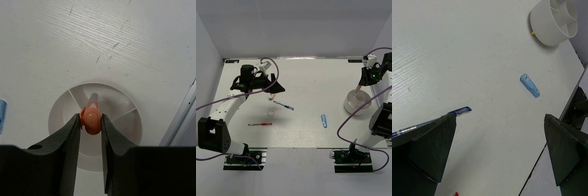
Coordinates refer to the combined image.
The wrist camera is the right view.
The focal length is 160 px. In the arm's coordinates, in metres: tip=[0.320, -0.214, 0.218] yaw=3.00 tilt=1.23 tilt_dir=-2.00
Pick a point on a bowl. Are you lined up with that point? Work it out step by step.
Bowl: at (548, 30)
Where the gripper would land, going straight down: (436, 128)
Offset right in the picture ≈ 0.268 m
Offset up in the picture ≈ 0.297 m
Picture right, in the arm's axes = (cos(yaw), sin(yaw)) = (cos(3.00), sin(3.00)) = (-0.990, 0.141)
Picture up, in the arm's axes = (-sin(yaw), cos(yaw)) = (-0.141, -0.990)
Move = offset right × picture right + offset up × picture up = 0.268 × (-0.990, 0.141) + 0.297 × (-0.141, -0.990) = (-0.307, -0.256) m
Goal = tip + move = (0.320, -0.214) + (-0.307, -0.256) = (0.013, -0.470) m
Distance to move = √((-0.307)² + (-0.256)²) = 0.400 m
Lined up (within 0.02 m)? 0.400 ≥ 0.02, so no
